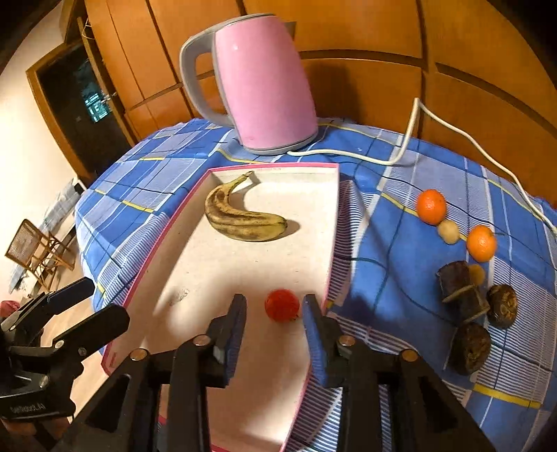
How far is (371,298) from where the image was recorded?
0.144 meters

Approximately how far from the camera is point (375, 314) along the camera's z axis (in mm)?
135

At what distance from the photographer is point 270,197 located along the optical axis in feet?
0.870

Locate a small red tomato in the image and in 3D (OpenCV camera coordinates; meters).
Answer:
(281, 305), at (0.006, 0.048, 0.158)

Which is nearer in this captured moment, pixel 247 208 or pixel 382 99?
pixel 247 208

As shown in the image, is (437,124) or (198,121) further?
(198,121)

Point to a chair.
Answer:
[31, 254]

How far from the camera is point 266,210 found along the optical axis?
25.2cm

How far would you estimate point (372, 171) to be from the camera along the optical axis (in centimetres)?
25.6

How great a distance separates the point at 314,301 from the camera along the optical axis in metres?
0.110

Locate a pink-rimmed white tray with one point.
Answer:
(332,222)

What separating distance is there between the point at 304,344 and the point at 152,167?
533 mm

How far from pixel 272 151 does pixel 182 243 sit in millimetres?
199

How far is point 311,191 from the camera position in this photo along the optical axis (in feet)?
0.832

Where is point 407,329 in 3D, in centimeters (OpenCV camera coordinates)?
(10.9, 7.1, 14.0)

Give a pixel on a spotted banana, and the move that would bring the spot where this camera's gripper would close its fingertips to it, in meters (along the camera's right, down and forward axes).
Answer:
[240, 217], offset (-0.035, -0.063, 0.086)

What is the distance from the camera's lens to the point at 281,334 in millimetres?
160

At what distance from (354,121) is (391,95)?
4.25 inches

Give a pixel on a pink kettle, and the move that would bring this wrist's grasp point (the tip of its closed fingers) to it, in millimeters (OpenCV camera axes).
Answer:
[257,83], offset (-24, -260, 111)

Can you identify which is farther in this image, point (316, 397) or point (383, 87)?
point (383, 87)

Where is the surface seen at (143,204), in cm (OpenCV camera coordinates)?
(-25.1, -7.3, 35.3)

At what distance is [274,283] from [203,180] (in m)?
0.186
